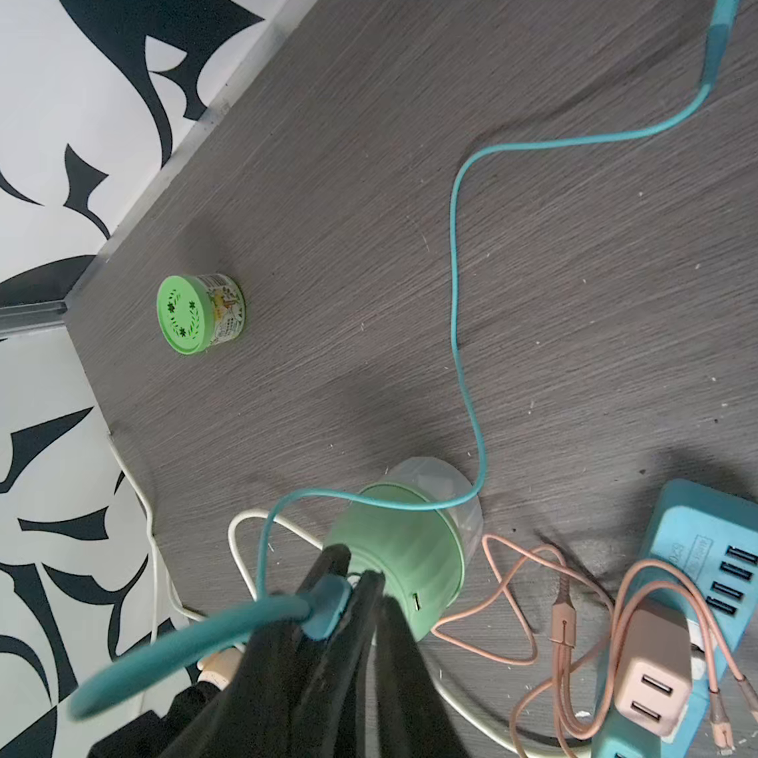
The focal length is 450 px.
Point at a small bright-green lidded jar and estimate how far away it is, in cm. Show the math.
Pixel: (197, 311)
Edges: (158, 316), (247, 311)
Size in pixels = sqrt((247 - 158)^2 + (316 - 311)^2) = 89 px
True size ≈ 8.4 cm
Distance from the camera = focal length * true size / size in pixels = 450 * 8.4 / 89 = 42.5 cm
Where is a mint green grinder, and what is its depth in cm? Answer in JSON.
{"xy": [398, 554], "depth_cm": 25.5}
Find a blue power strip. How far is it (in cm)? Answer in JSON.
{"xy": [709, 548], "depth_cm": 23.5}
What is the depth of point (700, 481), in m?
0.257
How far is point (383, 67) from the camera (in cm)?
31.1
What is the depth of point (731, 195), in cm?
22.5
